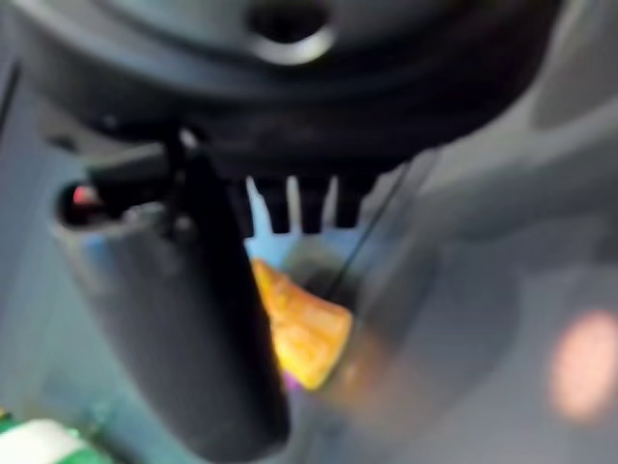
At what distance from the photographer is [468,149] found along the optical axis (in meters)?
0.16

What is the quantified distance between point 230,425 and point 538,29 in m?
0.10

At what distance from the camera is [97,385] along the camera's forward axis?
1.055ft

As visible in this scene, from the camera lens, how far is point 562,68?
0.14m

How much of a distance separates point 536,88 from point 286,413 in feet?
0.61

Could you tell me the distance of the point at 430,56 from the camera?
0.140 ft

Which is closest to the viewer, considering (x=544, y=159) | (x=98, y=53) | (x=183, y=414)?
(x=98, y=53)

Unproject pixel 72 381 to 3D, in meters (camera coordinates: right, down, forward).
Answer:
(-0.268, 0.161, 0.336)

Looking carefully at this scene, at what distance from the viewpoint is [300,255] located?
20.7cm

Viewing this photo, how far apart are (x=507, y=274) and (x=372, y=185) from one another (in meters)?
0.09

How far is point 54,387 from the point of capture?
0.35m

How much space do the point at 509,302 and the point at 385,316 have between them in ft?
0.21

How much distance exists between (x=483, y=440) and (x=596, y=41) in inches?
8.02

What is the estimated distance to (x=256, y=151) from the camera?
59mm

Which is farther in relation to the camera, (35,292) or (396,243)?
(35,292)

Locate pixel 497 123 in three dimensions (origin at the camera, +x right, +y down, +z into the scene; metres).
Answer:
(0.101, -0.062, 0.155)

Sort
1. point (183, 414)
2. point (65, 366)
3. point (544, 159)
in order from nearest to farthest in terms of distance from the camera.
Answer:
point (183, 414)
point (544, 159)
point (65, 366)

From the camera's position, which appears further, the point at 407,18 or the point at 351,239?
the point at 351,239

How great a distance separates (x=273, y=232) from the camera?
158mm

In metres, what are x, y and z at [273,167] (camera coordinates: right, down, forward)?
(-0.008, -0.017, 0.068)

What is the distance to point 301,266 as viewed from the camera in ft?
0.68

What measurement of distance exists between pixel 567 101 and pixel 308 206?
0.14 metres

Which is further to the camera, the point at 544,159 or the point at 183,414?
the point at 544,159
